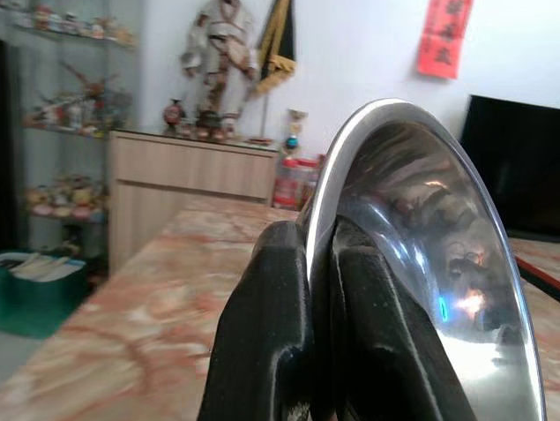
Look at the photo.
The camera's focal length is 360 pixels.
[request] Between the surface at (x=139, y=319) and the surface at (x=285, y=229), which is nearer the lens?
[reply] surface at (x=285, y=229)
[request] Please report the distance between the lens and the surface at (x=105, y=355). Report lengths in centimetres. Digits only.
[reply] 40.3
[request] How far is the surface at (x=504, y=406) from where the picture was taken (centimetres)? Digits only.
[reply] 17.7
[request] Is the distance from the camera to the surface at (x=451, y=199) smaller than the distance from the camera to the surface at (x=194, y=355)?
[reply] Yes.
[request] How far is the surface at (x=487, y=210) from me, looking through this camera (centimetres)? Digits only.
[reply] 19.4
